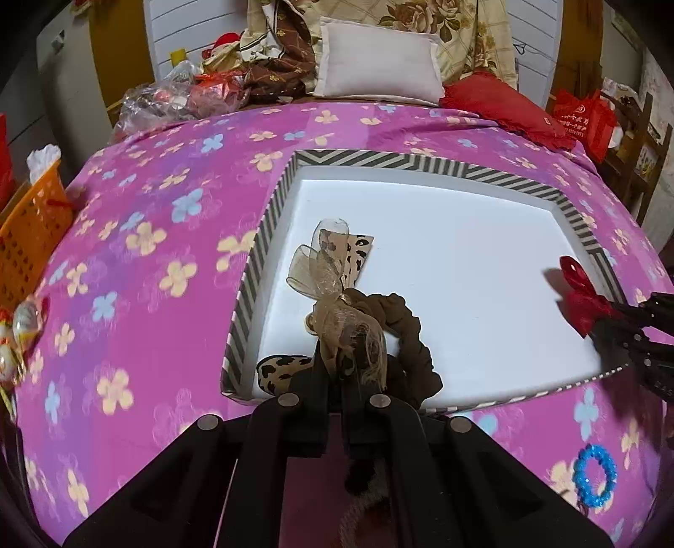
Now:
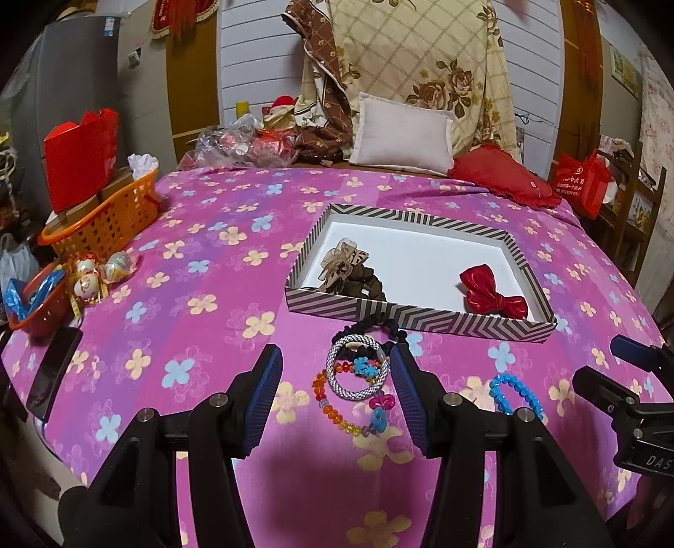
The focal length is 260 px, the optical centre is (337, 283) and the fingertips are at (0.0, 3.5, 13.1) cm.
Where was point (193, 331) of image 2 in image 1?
[116, 450]
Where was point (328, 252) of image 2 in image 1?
[299, 254]
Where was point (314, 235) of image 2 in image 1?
[276, 209]
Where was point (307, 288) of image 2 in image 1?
[271, 356]
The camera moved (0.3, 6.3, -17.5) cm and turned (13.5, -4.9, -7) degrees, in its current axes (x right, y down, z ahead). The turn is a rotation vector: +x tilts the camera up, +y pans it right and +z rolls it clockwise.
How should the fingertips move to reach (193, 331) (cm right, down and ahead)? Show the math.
Match in image 1: (116, 450)
Lens distortion: too large to triangulate
Depth by eye: about 26.1 cm
Right of the camera: about -16.5 cm
Down from the camera: about 5.5 cm
From the fingertips = (right, down, depth) - fingertips = (-16.5, 5.5, 26.1) - (0.0, 3.5, 13.1) = (-16.5, 2.0, 13.0) cm
Between the fingers? no
